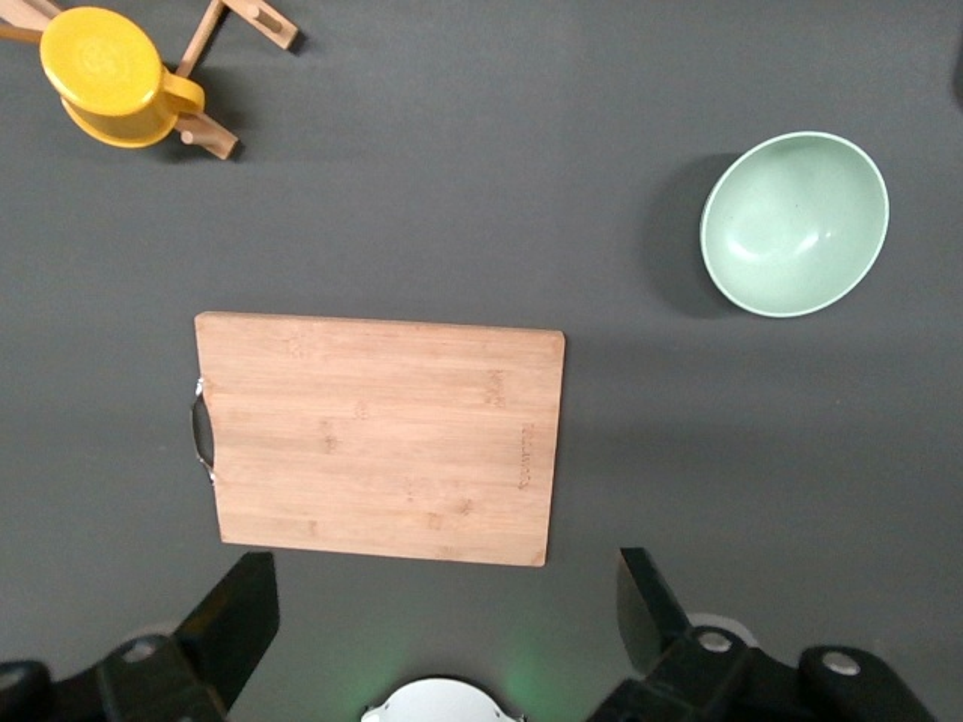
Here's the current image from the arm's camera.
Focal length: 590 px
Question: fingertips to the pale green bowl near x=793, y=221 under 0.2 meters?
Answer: No

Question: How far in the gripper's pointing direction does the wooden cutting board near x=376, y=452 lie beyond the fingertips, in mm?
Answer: Approximately 383 millimeters

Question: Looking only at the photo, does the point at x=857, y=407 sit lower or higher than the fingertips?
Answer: Higher

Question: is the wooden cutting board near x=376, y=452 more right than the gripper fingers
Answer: No

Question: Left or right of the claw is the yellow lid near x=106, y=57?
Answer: Left

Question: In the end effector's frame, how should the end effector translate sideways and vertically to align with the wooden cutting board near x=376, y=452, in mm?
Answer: Left 93 millimeters, down 51 millimeters

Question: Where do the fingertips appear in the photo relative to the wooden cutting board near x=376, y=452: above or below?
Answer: Below

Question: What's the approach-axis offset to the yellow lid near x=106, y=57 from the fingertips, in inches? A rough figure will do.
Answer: Approximately 9 inches

